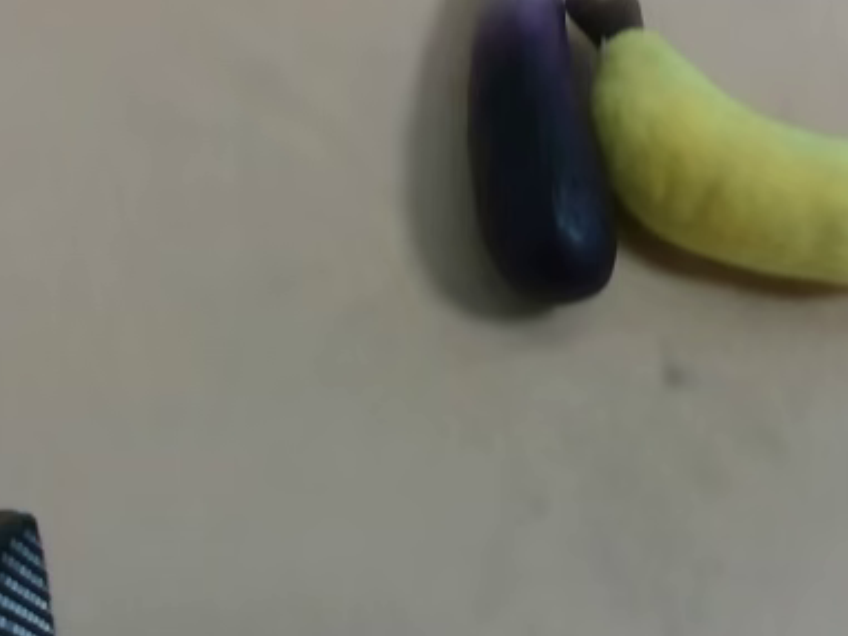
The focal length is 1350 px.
Measured at the fingertips, my distance to the plush banana is 32.0 cm.
The straight-line distance between the gripper tips and the eggplant is 31.1 cm.
